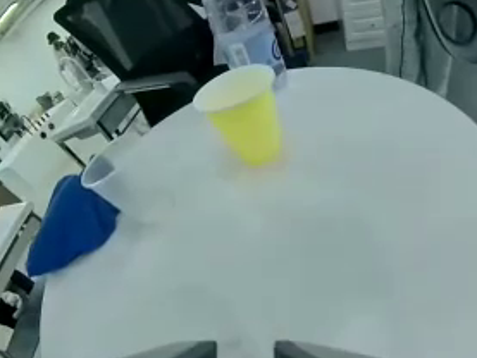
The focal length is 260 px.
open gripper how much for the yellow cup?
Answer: around 2.2 inches
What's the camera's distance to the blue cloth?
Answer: around 10.2 inches
